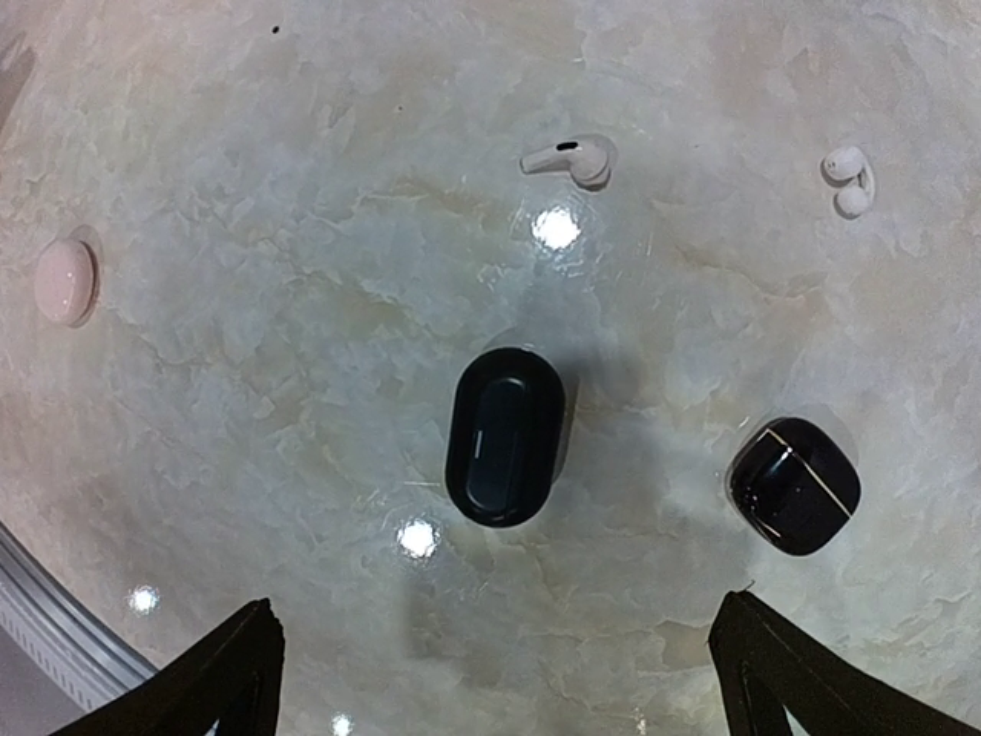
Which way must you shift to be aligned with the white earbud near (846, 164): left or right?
Right
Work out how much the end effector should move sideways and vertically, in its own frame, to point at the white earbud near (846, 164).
Right: 136 mm / up: 91 mm
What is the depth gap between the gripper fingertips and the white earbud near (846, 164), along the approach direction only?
114 mm
